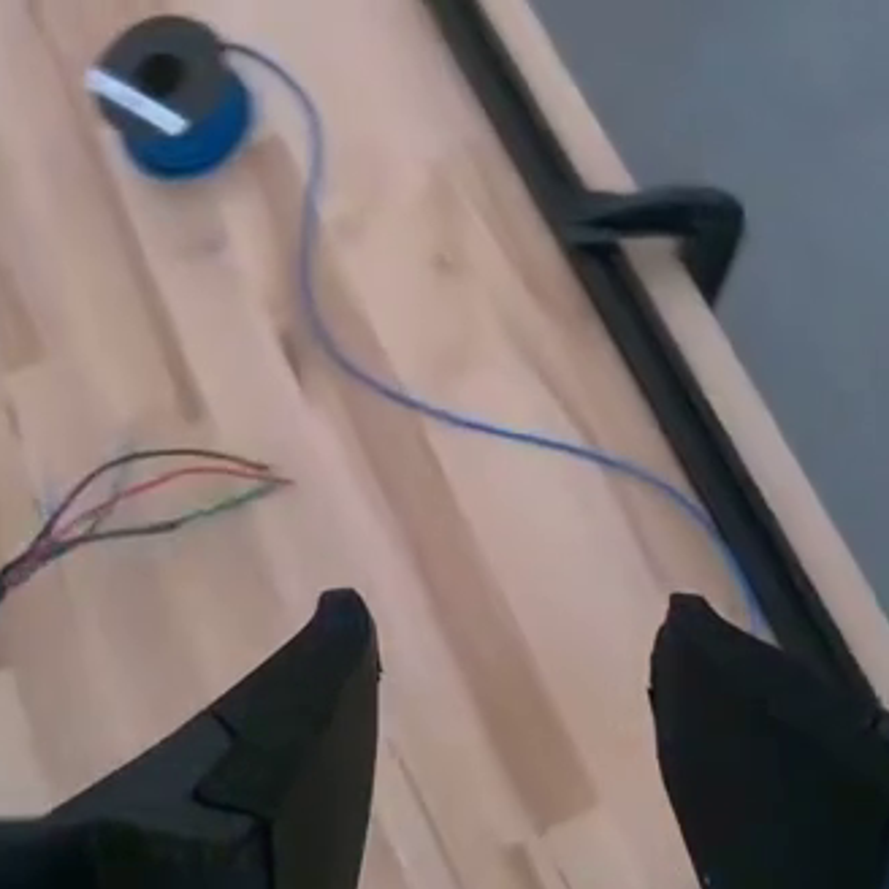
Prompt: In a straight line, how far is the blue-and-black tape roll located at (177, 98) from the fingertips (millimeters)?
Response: roughly 389 mm

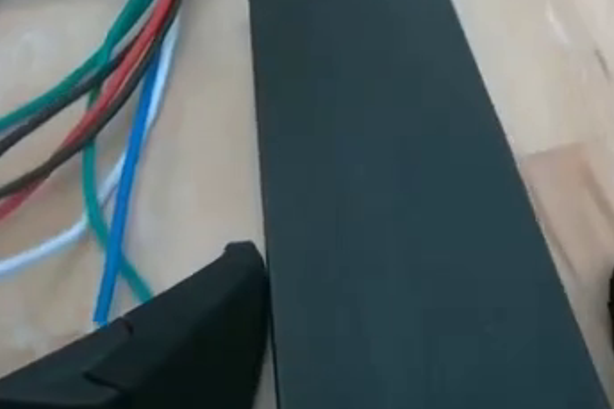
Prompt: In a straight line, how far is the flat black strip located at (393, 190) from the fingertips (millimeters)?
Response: roughly 20 mm

